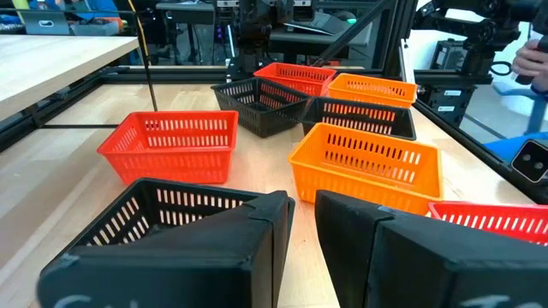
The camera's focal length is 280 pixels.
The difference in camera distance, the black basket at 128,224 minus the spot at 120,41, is -5.9 inches.
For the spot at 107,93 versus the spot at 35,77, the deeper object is the spot at 107,93.
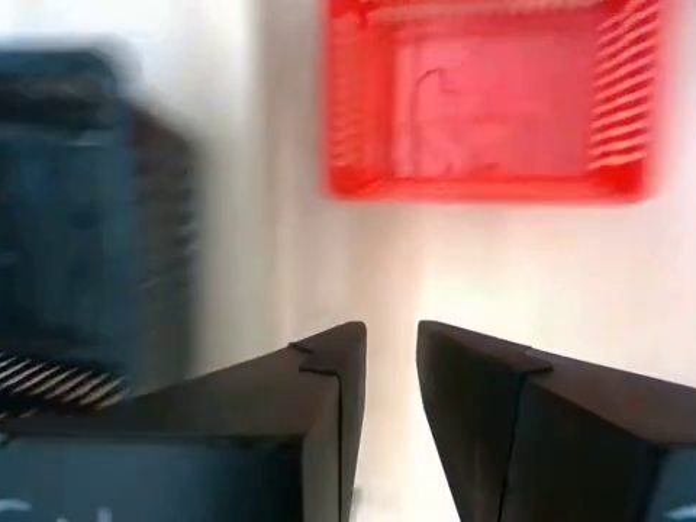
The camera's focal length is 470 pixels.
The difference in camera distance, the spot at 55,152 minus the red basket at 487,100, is 2.4 inches.
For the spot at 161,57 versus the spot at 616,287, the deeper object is the spot at 161,57.
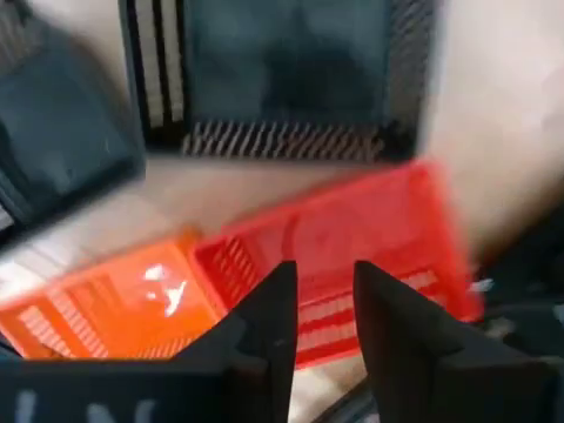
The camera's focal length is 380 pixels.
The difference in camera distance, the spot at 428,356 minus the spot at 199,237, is -9.0 inches.
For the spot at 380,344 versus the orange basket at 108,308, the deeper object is the orange basket at 108,308.
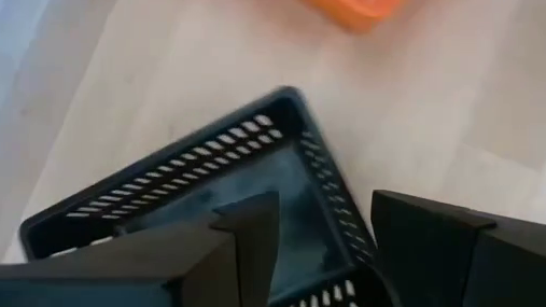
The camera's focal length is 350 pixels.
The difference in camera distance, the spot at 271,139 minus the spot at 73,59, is -1.2 inches.
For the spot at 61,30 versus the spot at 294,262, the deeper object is the spot at 61,30.
